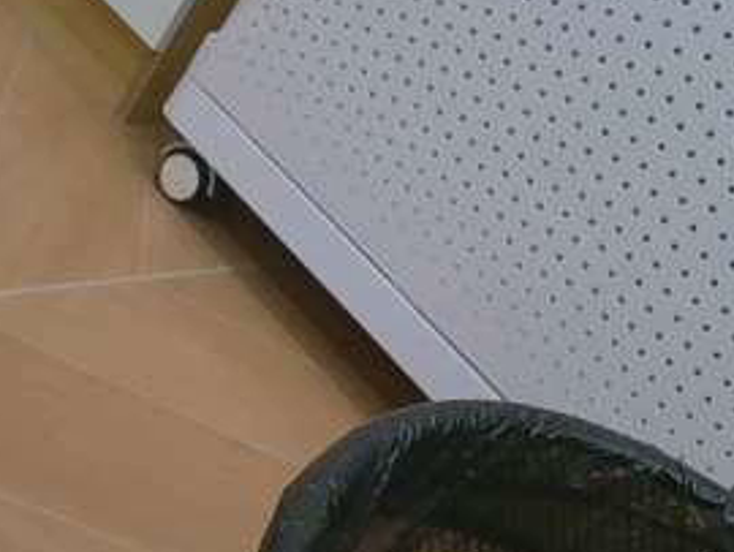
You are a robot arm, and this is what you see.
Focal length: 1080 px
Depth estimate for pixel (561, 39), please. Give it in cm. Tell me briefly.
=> The estimated depth of pixel (561, 39) from the camera is 76.7 centimeters.
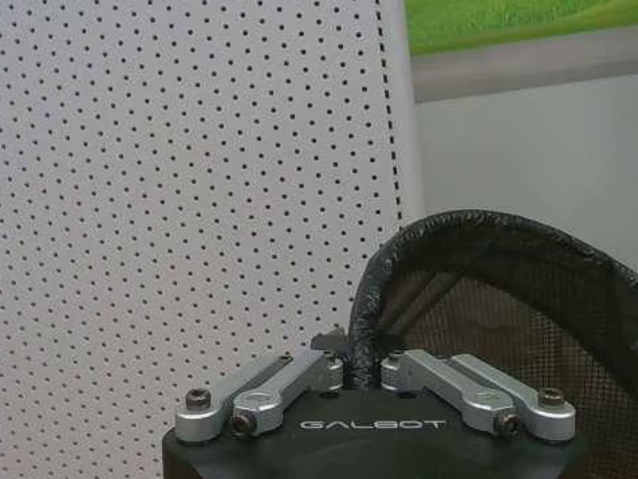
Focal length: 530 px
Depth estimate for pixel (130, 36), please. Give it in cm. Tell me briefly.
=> The estimated depth of pixel (130, 36) from the camera is 48.7 centimeters.
